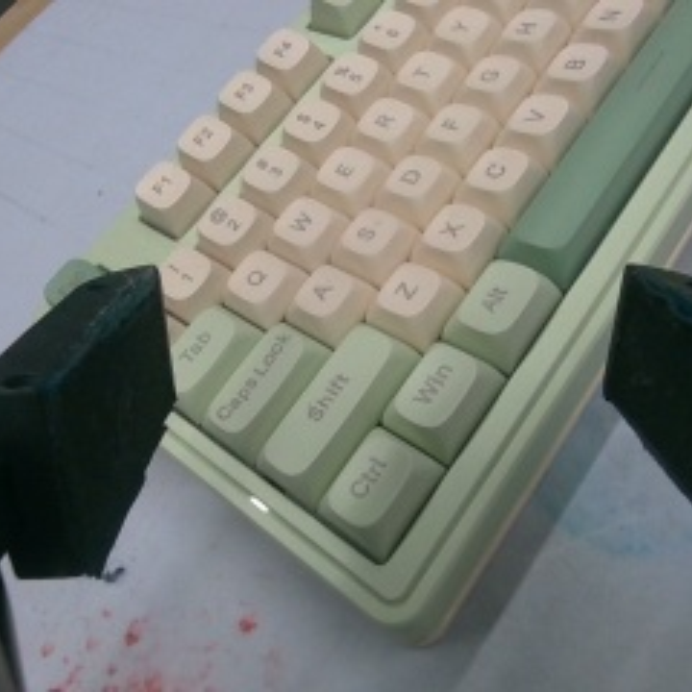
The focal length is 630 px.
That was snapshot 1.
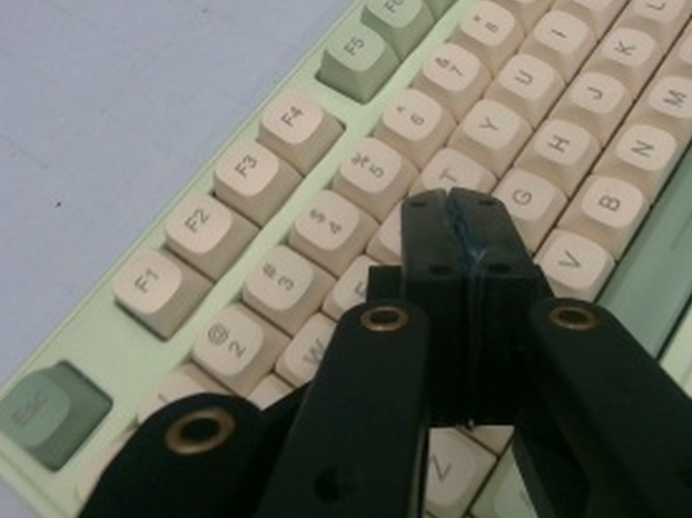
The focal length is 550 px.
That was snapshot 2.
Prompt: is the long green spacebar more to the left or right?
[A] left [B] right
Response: [B]

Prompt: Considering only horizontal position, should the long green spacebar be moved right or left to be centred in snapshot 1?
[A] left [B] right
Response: [A]

